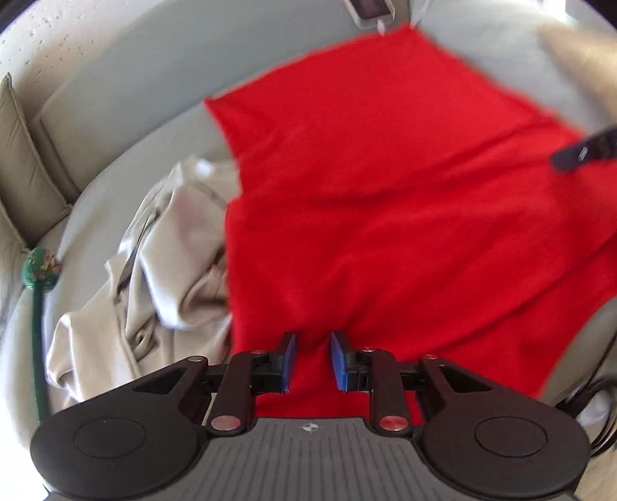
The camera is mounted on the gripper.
more distant of the spot at (526, 98) / the spot at (542, 328): spot at (526, 98)
depth at the spot at (376, 98) (mm): 299
camera-to-spot at (242, 29) distance (mm): 392
measured depth of the spot at (113, 262) (mm): 263
the spot at (153, 412) camera depth (mm): 58
